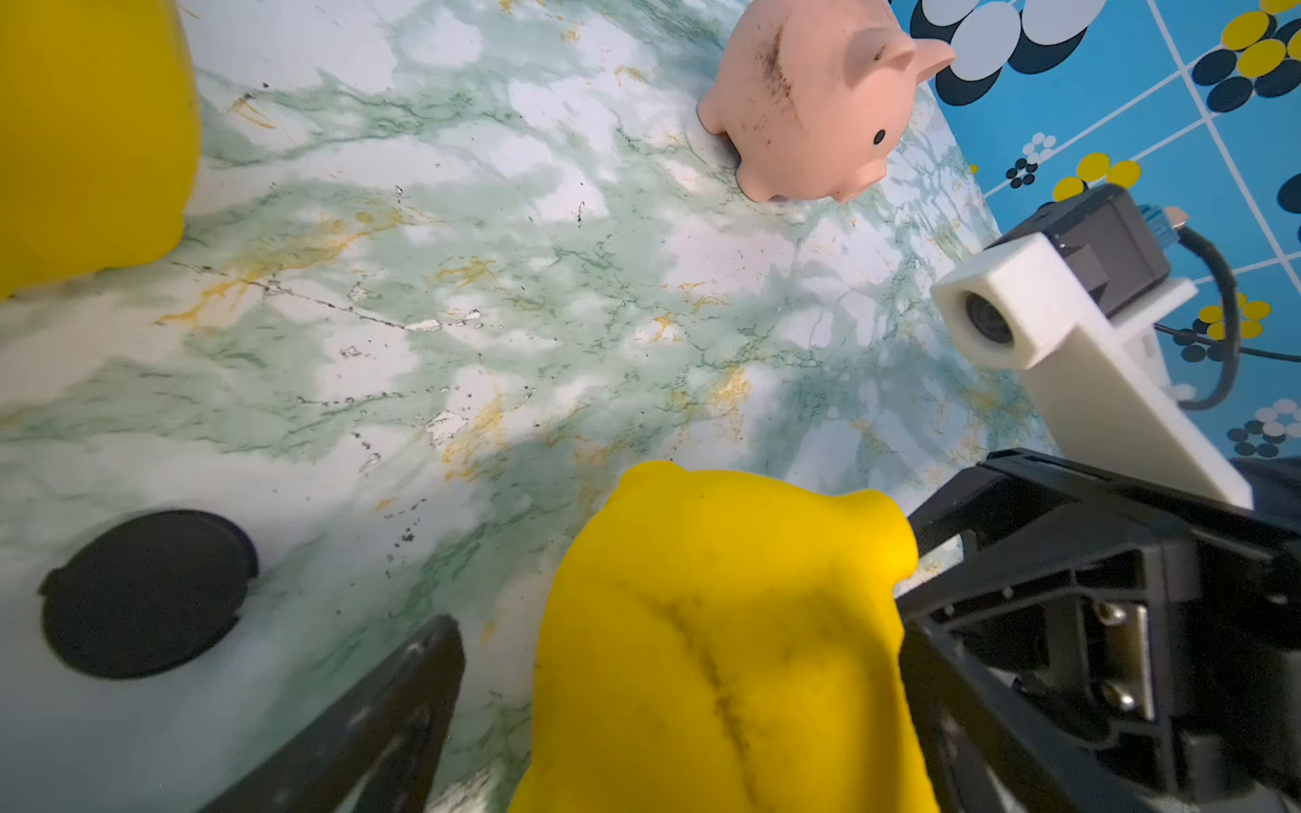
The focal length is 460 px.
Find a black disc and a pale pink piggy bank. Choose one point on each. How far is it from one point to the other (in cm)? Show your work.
Black disc: at (146, 594), depth ≈ 10.9 cm
Pale pink piggy bank: at (824, 69), depth ≈ 22.7 cm
Offset in the image plane ≈ 27.9 cm
Depth offset = 22.7 − 10.9 = 11.8 cm
Distance = √(offset in the image plane² + depth offset²) = √(27.9² + 11.8²) = 30.3 cm
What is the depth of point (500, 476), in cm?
16.4
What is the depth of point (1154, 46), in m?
0.46
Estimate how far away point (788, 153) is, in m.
0.25
